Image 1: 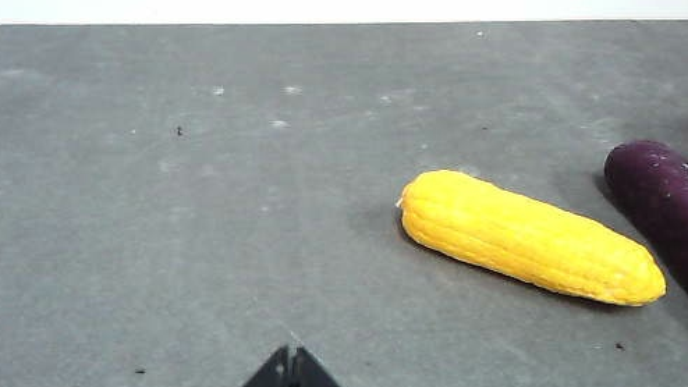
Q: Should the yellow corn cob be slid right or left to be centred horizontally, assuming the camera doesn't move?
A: left
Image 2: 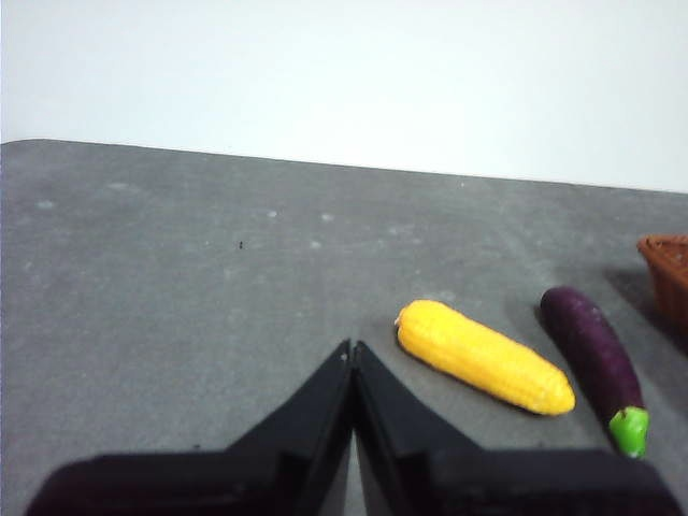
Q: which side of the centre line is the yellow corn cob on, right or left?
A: right
